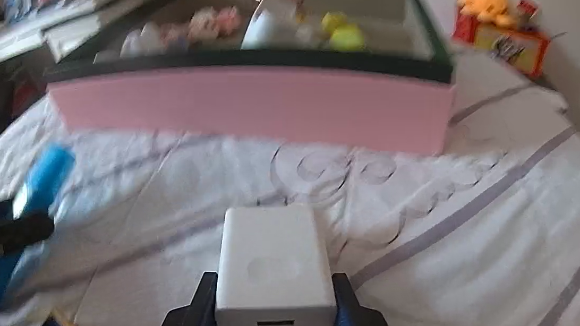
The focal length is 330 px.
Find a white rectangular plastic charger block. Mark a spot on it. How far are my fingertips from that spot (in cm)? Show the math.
Where the fingertips would meet: at (275, 290), depth: about 12.9 cm
White rectangular plastic charger block: at (271, 268), depth: about 10.5 cm
Ahead = object depth - fingertip depth = 10.5 - 12.9 = -2.4 cm
Right of the fingertips: about -0.1 cm
Down from the fingertips: about -1.4 cm
Total distance = sqrt(ahead^2 + right^2 + down^2) = sqrt((-2.4)^2 + (-0.1)^2 + (-1.4)^2) = 2.8 cm
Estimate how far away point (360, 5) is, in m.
0.304
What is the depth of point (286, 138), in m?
0.186
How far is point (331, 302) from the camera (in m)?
0.096
